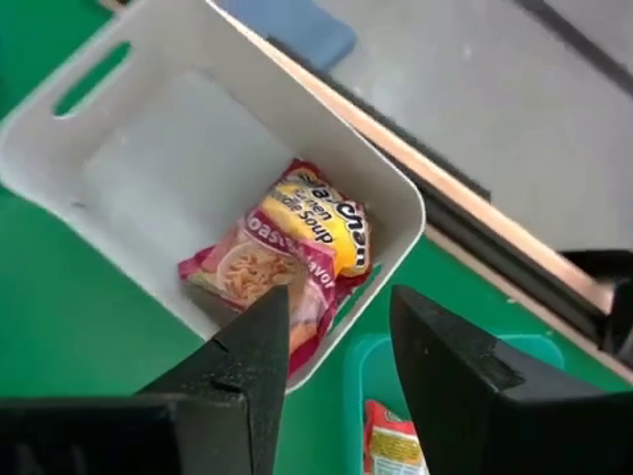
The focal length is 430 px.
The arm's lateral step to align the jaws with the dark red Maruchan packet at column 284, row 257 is 1.0 inches left.
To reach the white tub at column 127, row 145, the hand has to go left.
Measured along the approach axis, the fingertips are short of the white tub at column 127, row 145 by 7.7 inches.
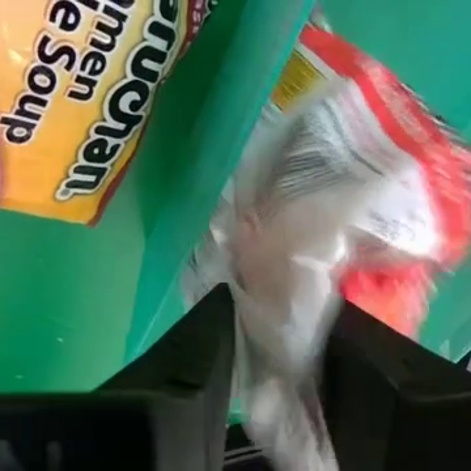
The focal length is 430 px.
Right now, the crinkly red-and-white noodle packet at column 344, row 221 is 1.2 inches from the gripper tips.
